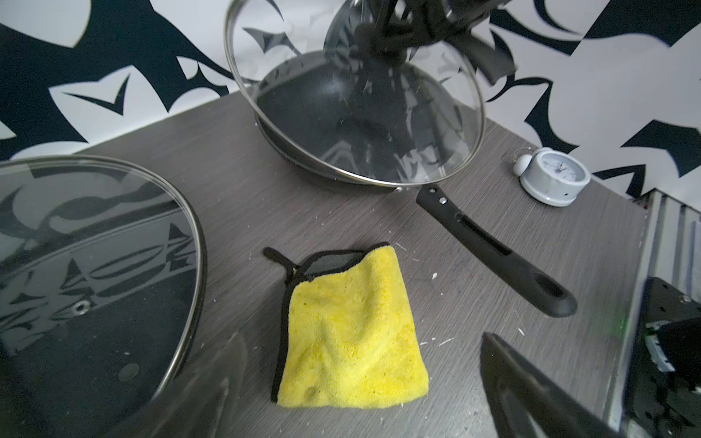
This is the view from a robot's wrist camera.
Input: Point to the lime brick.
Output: not in the image
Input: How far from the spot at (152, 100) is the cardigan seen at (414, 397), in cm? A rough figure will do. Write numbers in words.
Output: not in this picture
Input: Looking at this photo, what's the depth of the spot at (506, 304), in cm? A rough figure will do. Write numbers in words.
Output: thirty-one centimetres
